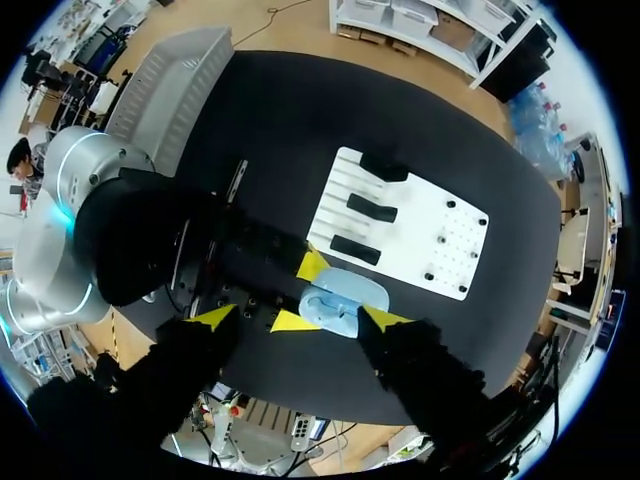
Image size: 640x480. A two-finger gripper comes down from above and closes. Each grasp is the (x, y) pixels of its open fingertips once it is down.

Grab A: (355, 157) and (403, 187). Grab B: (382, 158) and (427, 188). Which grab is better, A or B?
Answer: A

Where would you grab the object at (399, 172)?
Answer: [[375, 186], [384, 158]]

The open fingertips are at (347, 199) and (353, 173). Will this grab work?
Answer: No

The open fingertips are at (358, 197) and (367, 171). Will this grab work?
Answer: No

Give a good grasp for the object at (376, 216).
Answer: [[363, 223], [373, 195]]

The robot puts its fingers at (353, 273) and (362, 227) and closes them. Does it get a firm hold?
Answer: Yes

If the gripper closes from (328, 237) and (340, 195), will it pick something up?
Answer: No

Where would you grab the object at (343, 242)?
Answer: [[347, 262], [357, 234]]

